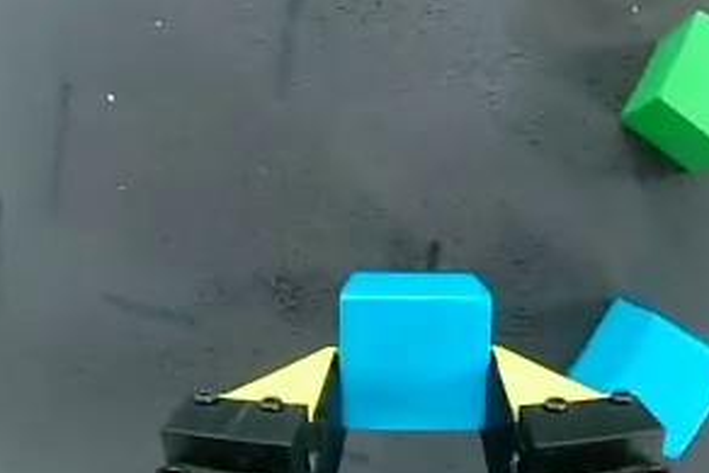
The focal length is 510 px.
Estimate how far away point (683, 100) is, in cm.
11.4
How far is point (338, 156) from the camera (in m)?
0.147
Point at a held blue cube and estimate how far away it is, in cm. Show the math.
Pixel: (411, 348)
Edge pixels: (338, 352), (489, 352)
Apparent span = 489 − 338 = 151 px
Actual span ≈ 3.0 cm
Distance = focal length × actual span ÷ apparent span = 510 × 3.0 ÷ 151 = 10.1 cm
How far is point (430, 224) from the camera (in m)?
0.143
